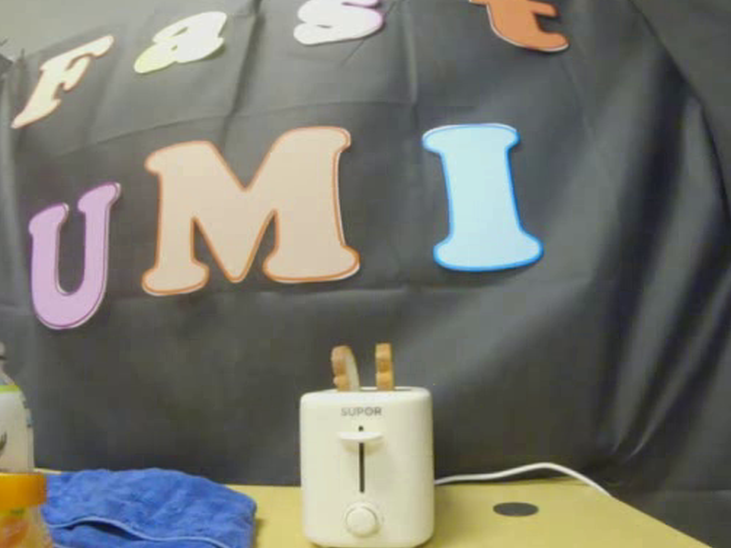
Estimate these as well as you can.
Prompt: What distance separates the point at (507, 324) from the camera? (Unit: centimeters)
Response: About 74.3 cm.

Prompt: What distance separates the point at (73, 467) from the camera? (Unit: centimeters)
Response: About 74.4 cm.

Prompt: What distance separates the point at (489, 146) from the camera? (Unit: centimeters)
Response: About 83.9 cm.

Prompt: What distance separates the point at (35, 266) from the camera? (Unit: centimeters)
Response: About 86.9 cm.

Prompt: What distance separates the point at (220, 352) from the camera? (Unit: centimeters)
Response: About 77.9 cm.

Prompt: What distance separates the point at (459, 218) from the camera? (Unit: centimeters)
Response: About 80.8 cm.

